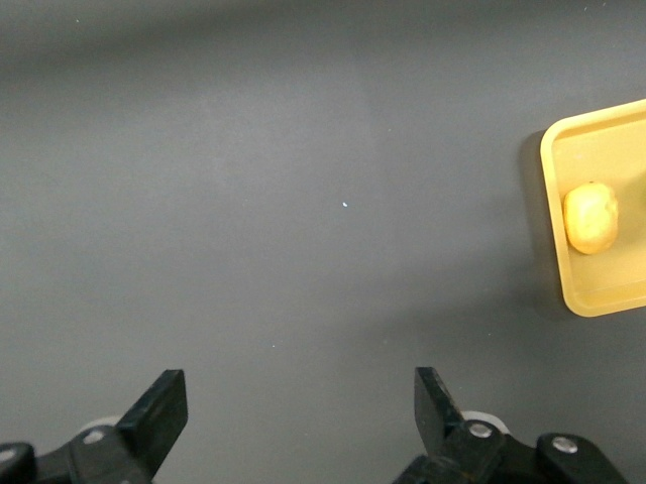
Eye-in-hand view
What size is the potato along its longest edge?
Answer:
8.9 cm.
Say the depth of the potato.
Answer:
47.8 cm.
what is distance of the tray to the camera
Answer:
51.5 cm.
